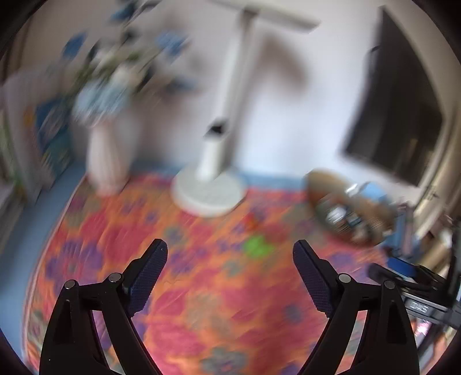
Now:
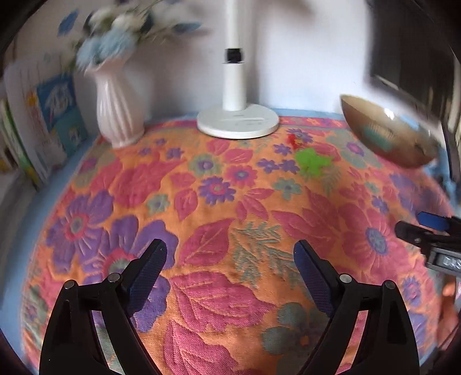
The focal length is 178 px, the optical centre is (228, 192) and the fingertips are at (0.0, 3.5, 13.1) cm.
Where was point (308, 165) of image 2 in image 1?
[255, 248]
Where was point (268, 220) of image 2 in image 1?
[213, 293]
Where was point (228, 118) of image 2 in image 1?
[200, 188]
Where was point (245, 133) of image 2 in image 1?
[212, 206]
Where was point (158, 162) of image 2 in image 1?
[138, 225]
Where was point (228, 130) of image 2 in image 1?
[198, 200]
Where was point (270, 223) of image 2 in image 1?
[214, 295]
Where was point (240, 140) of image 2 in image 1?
[205, 217]
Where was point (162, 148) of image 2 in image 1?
[142, 209]
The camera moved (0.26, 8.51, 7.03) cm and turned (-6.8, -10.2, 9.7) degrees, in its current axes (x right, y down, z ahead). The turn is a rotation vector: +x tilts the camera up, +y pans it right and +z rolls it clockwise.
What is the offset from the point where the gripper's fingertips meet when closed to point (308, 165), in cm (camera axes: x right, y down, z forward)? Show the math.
Same point in image 1: (255, 248)
Lens distortion: too large to triangulate
Estimated depth: about 22.3 cm
Right of the camera: about 11.0 cm
Down from the camera: about -3.7 cm
Offset = (right, down, depth) - fingertips = (11.0, -3.7, 22.3) - (0.0, 3.5, 13.1) = (11.0, -7.2, 9.2) cm
Between the fingers? no
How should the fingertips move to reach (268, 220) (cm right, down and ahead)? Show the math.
Same point in image 1: (213, 293)
Lens distortion: too large to triangulate
Estimated depth: about 16.2 cm
Right of the camera: about 3.8 cm
Down from the camera: about 2.6 cm
Offset = (right, down, depth) - fingertips = (3.8, 2.6, 16.2) - (0.0, 3.5, 13.1) = (3.8, -0.9, 3.1) cm
Between the fingers? no
